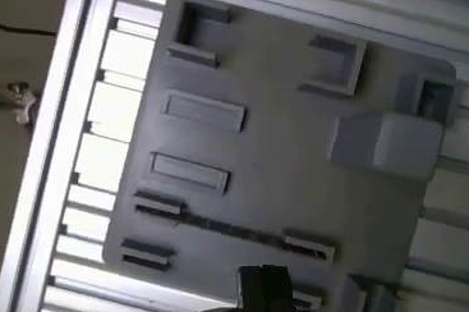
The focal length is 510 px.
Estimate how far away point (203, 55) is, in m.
0.33
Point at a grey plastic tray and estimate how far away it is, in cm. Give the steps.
Pixel: (288, 138)
Endpoints: (136, 129), (420, 201)
Size in the image = √((420 - 136)² + (201 - 129)²) = 293 px
Physical size ≈ 21.3 cm
Distance from the camera = focal length · physical size / size in the image = 510 · 21.3 / 293 = 37.1 cm
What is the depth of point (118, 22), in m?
0.38
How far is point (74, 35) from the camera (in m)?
0.37
